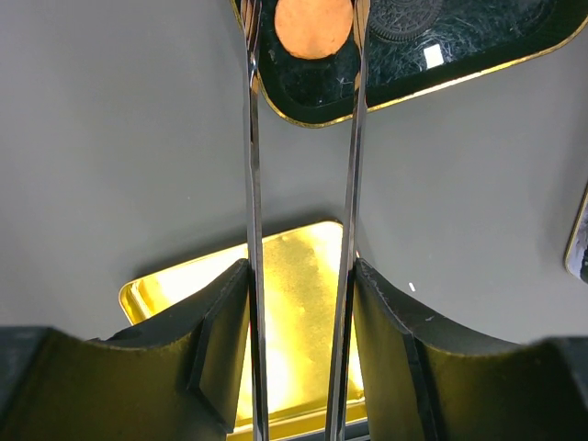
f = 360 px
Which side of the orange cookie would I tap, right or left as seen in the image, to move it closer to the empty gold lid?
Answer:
Right.
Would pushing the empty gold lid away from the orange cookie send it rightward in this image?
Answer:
No.
